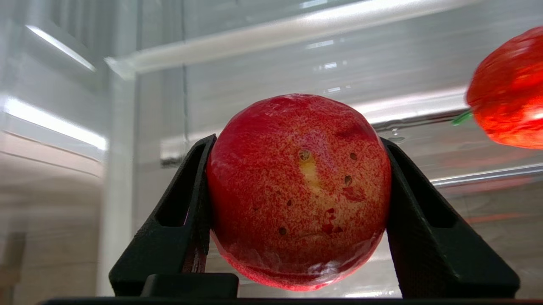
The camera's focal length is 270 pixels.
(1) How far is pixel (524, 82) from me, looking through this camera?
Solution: 15.1cm
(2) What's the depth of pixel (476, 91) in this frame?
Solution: 17.5cm
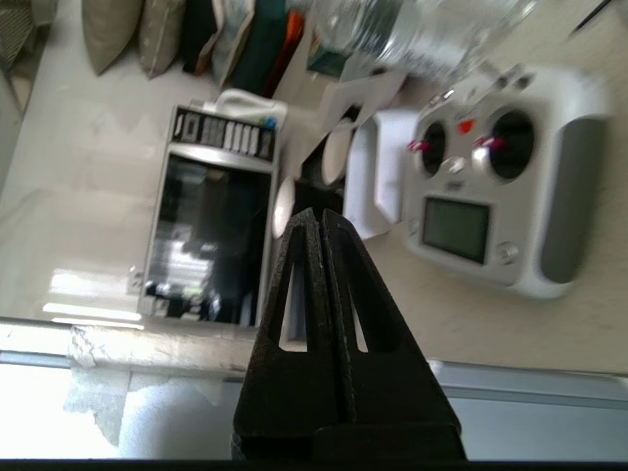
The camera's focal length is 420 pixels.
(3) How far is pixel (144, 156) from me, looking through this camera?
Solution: 130.7cm
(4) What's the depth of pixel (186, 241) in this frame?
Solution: 91.5cm
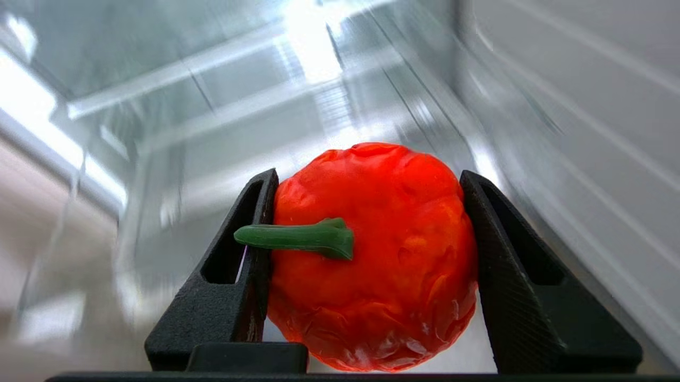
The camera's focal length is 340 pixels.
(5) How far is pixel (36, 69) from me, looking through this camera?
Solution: 36.6cm
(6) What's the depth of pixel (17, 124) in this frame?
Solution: 38.7cm
